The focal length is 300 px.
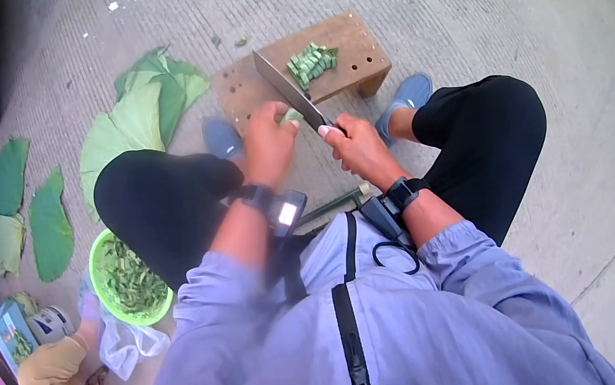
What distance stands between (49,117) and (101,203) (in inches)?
35.13

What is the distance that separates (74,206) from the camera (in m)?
0.862

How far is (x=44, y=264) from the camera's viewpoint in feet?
2.782

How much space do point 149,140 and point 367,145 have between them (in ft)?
2.188

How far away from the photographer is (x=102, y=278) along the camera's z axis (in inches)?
31.43

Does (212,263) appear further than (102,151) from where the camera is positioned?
No

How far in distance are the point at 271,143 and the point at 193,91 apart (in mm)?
543

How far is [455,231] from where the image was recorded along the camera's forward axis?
0.365 m

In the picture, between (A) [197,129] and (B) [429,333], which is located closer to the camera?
(B) [429,333]

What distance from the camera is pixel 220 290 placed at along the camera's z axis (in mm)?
327

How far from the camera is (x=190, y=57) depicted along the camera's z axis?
32.18 inches

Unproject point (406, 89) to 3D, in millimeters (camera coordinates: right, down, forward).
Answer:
(267, -281, 743)

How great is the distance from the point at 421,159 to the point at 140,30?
998mm

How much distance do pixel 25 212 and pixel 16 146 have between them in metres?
0.314

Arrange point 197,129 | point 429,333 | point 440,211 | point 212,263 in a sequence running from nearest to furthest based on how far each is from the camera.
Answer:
point 429,333, point 212,263, point 440,211, point 197,129

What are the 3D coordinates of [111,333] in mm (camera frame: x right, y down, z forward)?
(-657, 456, 771)

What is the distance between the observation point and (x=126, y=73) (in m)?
0.826

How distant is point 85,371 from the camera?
839 millimetres

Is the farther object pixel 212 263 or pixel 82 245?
pixel 82 245

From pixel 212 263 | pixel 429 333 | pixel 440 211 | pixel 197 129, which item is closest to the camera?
pixel 429 333

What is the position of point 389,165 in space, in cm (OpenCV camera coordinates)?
(12.1, -4.2, 43.4)

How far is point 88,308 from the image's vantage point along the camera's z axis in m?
0.828

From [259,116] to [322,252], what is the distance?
0.724 ft
